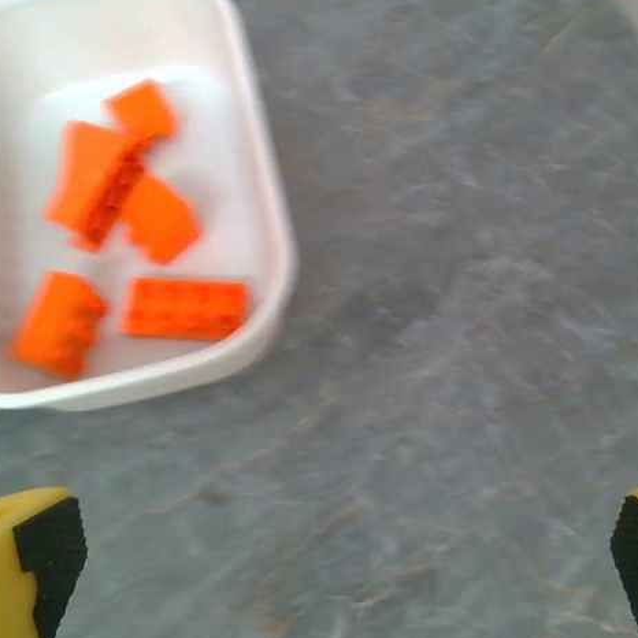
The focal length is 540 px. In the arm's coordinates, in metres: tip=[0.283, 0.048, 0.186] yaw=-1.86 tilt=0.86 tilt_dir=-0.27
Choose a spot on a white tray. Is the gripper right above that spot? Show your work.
White tray: pixel (26, 63)
Spot straight below the gripper: (357, 533)
Gap right in the picture ≈ -0.199 m
Gap up in the picture ≈ 0.266 m
Picture right, in the arm's axes = (cos(yaw), sin(yaw)) = (cos(-1.86), sin(-1.86)) = (-0.285, -0.958)
Picture up, in the arm's axes = (-sin(yaw), cos(yaw)) = (0.958, -0.285)
Move = gap right * picture right + gap up * picture up = -0.199 * (-0.285, -0.958) + 0.266 * (0.958, -0.285) = (0.312, 0.115) m
New position = tip + move = (0.283, 0.048) + (0.312, 0.115) = (0.595, 0.163) m
Distance to move = sqrt(0.312^2 + 0.115^2) = 0.333 m
Lined up (within 0.02 m)? 0.333 >= 0.02, so no
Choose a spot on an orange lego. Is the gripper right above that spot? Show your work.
Orange lego: pixel (166, 307)
Spot straight below the gripper: (357, 533)
Gap right in the picture ≈ -0.099 m
Gap up in the picture ≈ 0.110 m
Picture right, in the arm's axes = (cos(yaw), sin(yaw)) = (cos(-1.86), sin(-1.86)) = (-0.285, -0.958)
Picture up, in the arm's axes = (-sin(yaw), cos(yaw)) = (0.958, -0.285)
Move = gap right * picture right + gap up * picture up = -0.099 * (-0.285, -0.958) + 0.110 * (0.958, -0.285) = (0.134, 0.063) m
New position = tip + move = (0.283, 0.048) + (0.134, 0.063) = (0.417, 0.111) m
Distance to move = sqrt(0.134^2 + 0.063^2) = 0.148 m
Lined up (within 0.02 m)? 0.148 >= 0.02, so no
